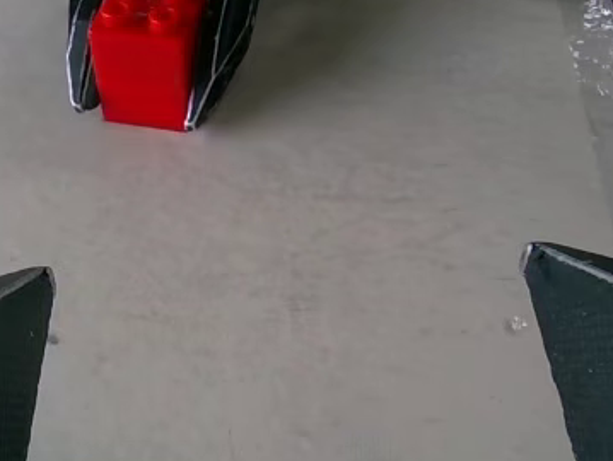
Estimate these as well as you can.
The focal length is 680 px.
From where the camera is, is the spot at pixel (555, 130) the more distant one compared to the spot at pixel (96, 215)?
Answer:
yep
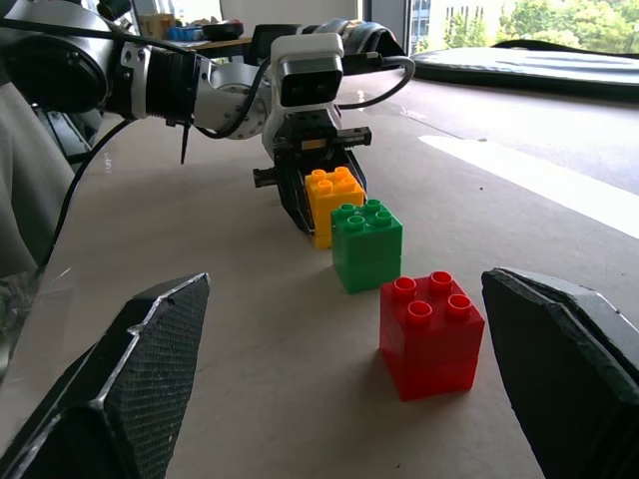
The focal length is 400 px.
From where the camera is, is the spot at pixel (153, 107) the more distant one compared to the spot at pixel (520, 335)?
Answer:
yep
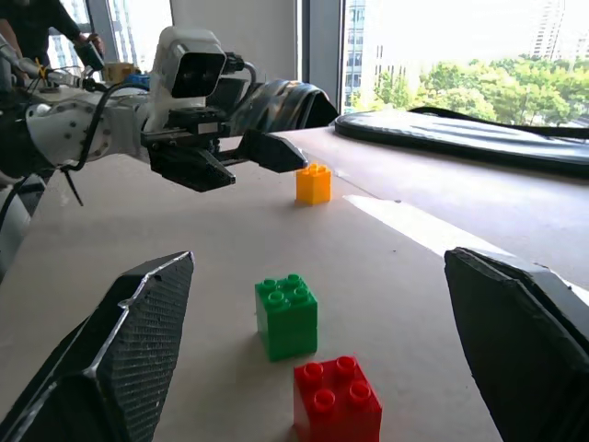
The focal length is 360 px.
From where the camera is, is the spot at pixel (512, 231) the more distant one compared to the spot at pixel (299, 365)?
Answer:
yep
